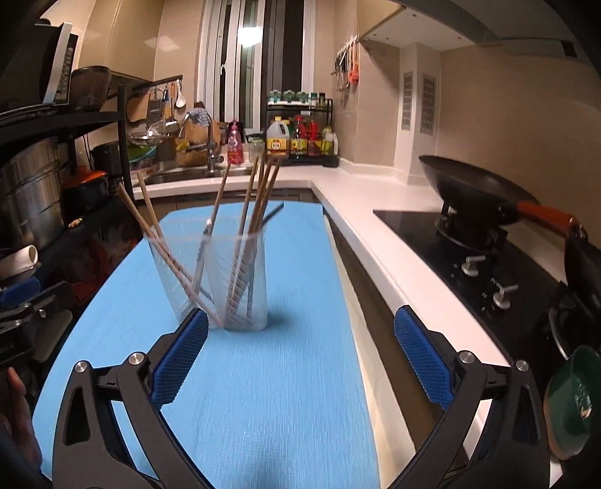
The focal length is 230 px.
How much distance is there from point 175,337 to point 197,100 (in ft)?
5.280

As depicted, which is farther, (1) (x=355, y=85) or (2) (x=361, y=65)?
(1) (x=355, y=85)

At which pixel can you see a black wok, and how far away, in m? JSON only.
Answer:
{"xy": [477, 192], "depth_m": 0.327}

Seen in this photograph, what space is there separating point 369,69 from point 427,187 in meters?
0.632

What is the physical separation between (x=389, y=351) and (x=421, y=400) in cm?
9.4

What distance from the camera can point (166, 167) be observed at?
50.67 inches

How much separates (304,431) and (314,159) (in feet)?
4.267

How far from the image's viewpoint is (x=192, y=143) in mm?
1104

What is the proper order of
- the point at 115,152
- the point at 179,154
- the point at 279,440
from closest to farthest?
the point at 279,440 → the point at 115,152 → the point at 179,154

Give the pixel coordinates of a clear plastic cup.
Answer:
(225, 282)

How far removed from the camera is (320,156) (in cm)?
127.8

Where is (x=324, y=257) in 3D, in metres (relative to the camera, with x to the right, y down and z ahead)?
(0.053, 0.023, 0.492)

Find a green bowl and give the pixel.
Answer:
(574, 398)

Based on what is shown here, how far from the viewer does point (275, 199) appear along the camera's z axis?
3.108 feet

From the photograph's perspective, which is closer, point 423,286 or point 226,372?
point 226,372

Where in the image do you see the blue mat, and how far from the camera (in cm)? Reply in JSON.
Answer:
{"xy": [271, 376], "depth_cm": 24.8}

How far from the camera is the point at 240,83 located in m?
1.229

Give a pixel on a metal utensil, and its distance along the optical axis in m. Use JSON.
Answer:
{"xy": [204, 248], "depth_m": 0.247}

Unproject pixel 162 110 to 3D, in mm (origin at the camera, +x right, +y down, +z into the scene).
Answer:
(-892, -884, 1106)

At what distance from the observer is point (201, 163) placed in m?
1.264

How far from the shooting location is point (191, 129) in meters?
1.037

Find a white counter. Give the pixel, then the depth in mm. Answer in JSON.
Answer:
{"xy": [375, 233], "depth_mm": 483}

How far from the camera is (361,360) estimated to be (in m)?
0.271
